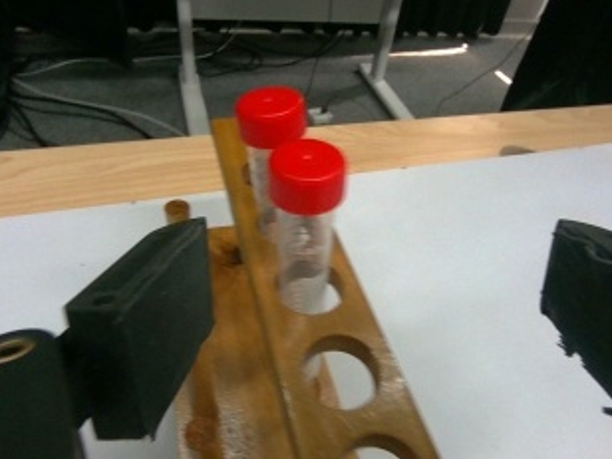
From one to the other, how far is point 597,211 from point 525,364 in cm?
17.8

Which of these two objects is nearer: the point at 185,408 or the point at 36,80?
the point at 185,408

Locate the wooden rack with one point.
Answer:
[314, 386]

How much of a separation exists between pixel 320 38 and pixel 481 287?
2045mm

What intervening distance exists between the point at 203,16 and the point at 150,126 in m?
0.42

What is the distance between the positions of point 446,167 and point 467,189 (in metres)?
0.03

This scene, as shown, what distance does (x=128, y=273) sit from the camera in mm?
75

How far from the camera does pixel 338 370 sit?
0.699 ft

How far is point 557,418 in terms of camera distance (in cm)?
20.5

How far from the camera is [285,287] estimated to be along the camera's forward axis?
135 millimetres

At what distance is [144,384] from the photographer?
0.232ft

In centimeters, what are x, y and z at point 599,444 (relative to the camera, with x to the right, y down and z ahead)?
(14.2, 10.4, 19.7)

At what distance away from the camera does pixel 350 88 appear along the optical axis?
1756 mm

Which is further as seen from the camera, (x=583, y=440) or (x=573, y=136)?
(x=573, y=136)

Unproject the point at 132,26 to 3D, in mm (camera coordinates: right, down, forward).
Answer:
(-735, -863, 1886)

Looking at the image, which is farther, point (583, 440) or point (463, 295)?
point (463, 295)

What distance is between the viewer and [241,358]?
0.648ft

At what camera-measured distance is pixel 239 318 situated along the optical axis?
0.21 m
